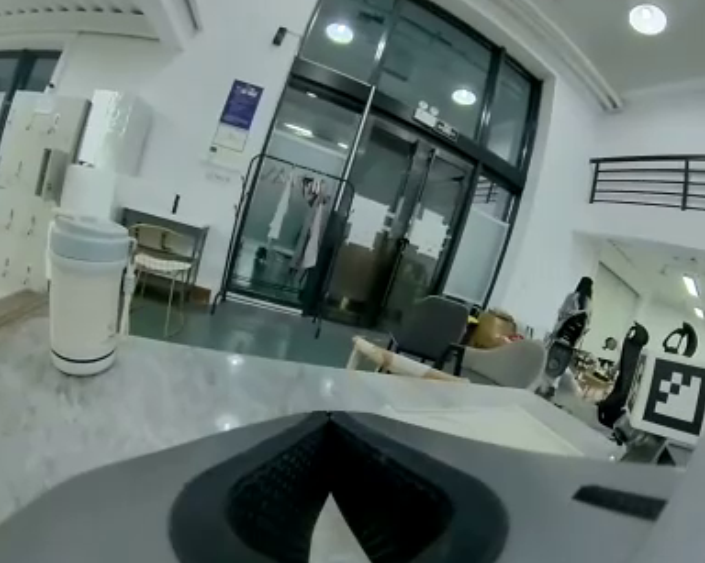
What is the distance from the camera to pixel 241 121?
85.17 inches

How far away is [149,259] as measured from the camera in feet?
5.286

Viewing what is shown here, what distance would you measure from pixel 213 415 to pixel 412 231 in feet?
10.493

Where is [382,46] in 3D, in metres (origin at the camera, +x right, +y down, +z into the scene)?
(0.403, -2.719, 2.646)

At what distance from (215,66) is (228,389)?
2.862 m

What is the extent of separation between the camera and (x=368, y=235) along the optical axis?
309.5 centimetres

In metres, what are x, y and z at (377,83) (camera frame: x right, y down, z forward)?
(0.313, -2.215, 2.715)

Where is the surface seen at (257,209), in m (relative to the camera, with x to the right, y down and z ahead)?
(-0.944, -0.725, 2.631)

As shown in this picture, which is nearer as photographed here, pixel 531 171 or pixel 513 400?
pixel 513 400

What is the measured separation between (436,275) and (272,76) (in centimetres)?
291.0

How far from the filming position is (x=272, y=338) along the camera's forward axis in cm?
223.6

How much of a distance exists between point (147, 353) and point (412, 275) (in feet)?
10.644

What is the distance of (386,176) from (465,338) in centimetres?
226.7

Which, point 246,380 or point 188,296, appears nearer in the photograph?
point 246,380

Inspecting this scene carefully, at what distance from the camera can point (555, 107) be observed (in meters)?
3.156

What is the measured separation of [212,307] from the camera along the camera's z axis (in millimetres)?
2267

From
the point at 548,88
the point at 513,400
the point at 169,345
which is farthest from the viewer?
the point at 548,88

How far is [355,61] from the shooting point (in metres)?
2.610

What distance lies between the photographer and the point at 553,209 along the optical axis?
3.466 meters

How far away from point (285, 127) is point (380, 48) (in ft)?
5.004

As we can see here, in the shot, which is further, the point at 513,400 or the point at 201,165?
the point at 201,165

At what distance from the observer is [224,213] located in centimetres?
229.9

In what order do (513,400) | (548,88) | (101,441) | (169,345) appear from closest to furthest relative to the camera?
(101,441), (169,345), (513,400), (548,88)
